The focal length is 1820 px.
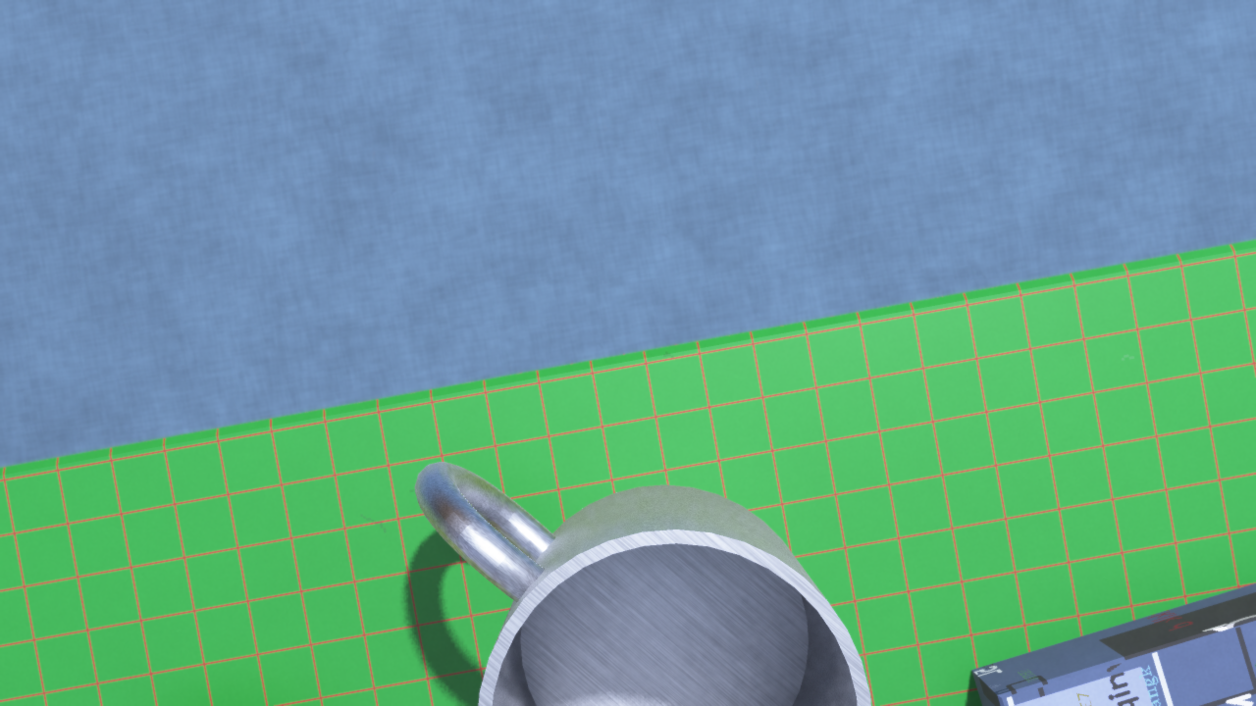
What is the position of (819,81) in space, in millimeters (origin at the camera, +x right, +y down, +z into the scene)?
(150, -212, 1421)

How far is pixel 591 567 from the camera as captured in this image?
1.644ft

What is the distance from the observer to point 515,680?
473 mm

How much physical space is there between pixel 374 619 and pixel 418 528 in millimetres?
28

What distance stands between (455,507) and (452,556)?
9.6cm

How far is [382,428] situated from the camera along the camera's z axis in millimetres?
505

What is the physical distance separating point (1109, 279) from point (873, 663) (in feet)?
0.41

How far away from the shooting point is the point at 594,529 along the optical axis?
0.43m

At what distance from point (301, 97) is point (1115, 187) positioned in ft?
2.10

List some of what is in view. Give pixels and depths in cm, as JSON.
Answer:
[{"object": "mug", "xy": [645, 601], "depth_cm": 50.1}]

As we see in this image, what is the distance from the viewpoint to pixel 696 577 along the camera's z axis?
19.73 inches

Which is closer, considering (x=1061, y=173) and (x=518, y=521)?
(x=518, y=521)

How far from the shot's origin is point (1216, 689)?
1.537ft

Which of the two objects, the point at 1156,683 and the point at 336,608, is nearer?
the point at 1156,683

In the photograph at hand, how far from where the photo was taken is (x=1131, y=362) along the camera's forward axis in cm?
50.4

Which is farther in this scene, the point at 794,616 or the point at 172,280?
the point at 172,280

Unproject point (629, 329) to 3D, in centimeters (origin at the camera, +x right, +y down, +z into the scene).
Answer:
(0.1, -1.8, 142.4)

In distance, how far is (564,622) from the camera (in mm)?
501
